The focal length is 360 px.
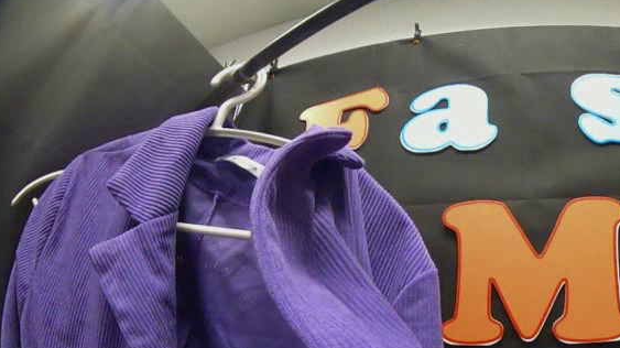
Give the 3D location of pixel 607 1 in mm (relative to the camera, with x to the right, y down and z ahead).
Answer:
(1572, -1333, 1346)

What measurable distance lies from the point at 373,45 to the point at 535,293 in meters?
1.048

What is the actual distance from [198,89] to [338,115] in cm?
51.0

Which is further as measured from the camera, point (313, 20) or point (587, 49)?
point (587, 49)

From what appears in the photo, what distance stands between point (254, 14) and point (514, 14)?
1.645 metres

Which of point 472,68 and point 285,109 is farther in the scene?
point 285,109

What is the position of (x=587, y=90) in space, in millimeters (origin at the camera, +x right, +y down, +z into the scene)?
(639, -271, 650)

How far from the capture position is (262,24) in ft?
7.679

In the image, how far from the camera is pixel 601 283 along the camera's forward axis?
43.7cm

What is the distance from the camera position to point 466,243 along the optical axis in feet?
2.028

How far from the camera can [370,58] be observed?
45.03 inches

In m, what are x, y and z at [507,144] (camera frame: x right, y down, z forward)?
(0.423, -0.086, 0.689)

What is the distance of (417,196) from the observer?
0.735 meters

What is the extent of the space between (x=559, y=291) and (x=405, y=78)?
78.1 centimetres

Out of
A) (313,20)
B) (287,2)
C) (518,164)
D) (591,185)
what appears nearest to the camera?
(313,20)

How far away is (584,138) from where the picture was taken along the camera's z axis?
594 mm

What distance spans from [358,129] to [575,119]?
0.558 meters

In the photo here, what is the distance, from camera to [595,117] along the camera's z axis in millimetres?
603

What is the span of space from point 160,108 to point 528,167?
1.013m

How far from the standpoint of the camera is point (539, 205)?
22.60 inches

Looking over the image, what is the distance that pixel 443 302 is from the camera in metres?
0.590

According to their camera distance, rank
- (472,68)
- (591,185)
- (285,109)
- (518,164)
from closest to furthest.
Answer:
(591,185)
(518,164)
(472,68)
(285,109)

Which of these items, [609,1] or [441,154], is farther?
[609,1]
